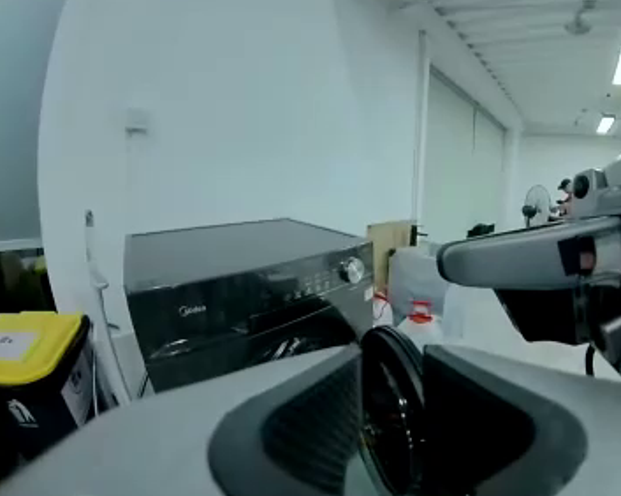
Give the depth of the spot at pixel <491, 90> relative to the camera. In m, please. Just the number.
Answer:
2.61
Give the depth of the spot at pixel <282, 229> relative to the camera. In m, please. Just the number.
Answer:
0.89
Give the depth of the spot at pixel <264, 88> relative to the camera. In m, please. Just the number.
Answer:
1.17
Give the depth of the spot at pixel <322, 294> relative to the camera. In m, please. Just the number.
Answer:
0.64
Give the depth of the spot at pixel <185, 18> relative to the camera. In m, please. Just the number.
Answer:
0.88
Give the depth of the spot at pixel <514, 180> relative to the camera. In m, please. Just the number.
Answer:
3.99
